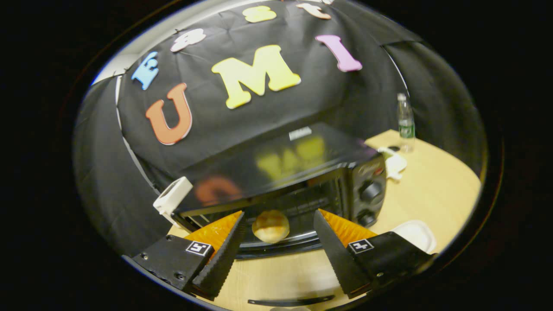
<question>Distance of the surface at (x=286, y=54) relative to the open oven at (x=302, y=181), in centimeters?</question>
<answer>66.6 cm</answer>
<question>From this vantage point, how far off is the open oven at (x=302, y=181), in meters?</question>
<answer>0.140 m</answer>
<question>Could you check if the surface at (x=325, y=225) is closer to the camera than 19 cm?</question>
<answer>Yes</answer>
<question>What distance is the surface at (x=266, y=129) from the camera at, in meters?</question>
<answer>0.568 m</answer>
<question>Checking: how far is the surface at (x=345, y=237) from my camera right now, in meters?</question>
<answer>0.083 m</answer>
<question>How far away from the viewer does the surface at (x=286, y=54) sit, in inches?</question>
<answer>18.4 in</answer>
